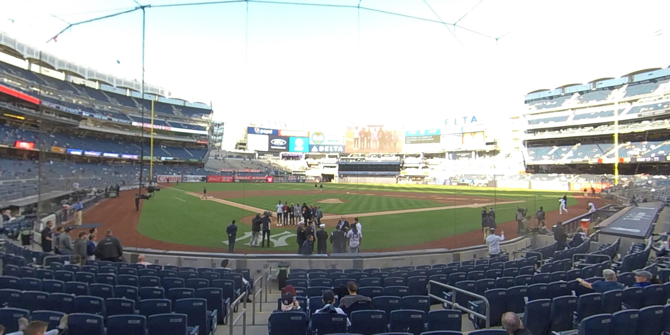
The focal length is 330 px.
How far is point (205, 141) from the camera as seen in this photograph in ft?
217

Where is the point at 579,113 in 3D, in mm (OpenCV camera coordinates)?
(44290, -9841, 59219)

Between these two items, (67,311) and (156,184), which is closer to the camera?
(67,311)

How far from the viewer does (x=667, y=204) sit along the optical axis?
23094 millimetres

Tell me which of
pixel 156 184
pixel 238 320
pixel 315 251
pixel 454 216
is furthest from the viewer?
pixel 156 184

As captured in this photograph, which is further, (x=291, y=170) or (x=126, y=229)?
(x=291, y=170)

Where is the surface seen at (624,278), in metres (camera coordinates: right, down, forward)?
(5.47, 2.10, 6.17)

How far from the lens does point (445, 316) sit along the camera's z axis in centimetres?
451

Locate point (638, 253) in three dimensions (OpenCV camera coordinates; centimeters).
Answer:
(766, 217, 823)

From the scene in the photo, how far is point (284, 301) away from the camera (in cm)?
485

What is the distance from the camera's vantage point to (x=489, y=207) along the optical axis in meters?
24.9

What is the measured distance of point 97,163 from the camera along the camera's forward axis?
45.8 meters

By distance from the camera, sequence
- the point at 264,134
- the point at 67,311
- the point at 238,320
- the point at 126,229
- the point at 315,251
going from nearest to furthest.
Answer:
1. the point at 67,311
2. the point at 238,320
3. the point at 315,251
4. the point at 126,229
5. the point at 264,134

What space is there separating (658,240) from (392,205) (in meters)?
18.1

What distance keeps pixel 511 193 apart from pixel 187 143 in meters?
56.4

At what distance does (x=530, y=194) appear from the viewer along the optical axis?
36.5m

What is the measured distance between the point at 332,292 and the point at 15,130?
40.0 metres

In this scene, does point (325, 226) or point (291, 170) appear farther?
point (291, 170)

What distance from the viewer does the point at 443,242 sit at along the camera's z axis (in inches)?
580

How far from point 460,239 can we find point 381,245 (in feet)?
13.0

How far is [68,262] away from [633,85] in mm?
75347

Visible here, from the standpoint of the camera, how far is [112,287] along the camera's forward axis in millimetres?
5582

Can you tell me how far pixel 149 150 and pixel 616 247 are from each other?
53975 mm
